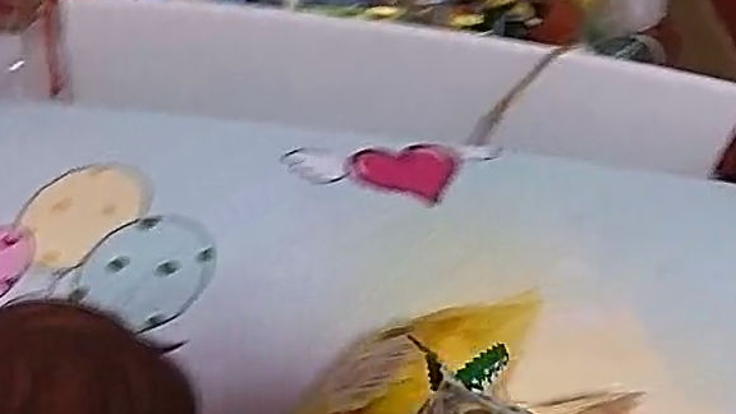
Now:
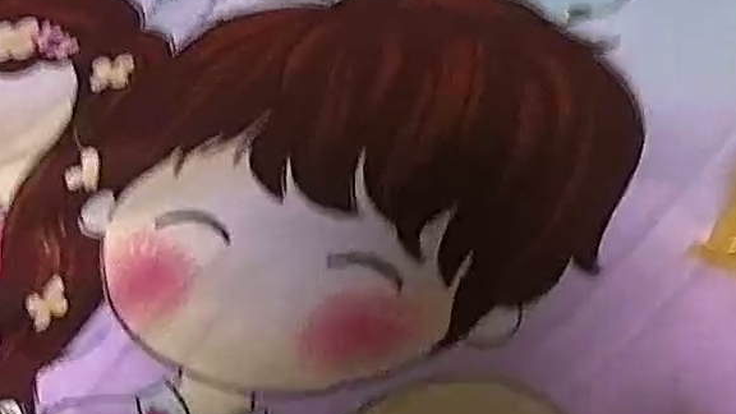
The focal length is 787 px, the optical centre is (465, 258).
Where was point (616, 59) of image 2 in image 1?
[181, 358]
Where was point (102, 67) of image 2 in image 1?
out of view
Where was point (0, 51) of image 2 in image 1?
out of view
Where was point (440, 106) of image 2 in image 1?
[56, 412]
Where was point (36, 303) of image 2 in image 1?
out of view
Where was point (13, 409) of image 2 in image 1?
out of view
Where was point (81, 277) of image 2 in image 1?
out of view
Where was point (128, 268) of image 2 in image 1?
out of view
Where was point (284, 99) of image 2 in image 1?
out of view
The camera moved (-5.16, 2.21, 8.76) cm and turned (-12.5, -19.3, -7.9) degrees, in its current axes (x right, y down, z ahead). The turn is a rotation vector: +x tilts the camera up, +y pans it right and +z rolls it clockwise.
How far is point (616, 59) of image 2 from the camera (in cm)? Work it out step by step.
Match in image 1: (181, 358)
Lens distortion: too large to triangulate
Depth by eye ≈ 22.3 cm
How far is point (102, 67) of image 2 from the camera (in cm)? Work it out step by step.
Match in image 1: out of view, so can't triangulate
Depth by eye ≈ 21.6 cm
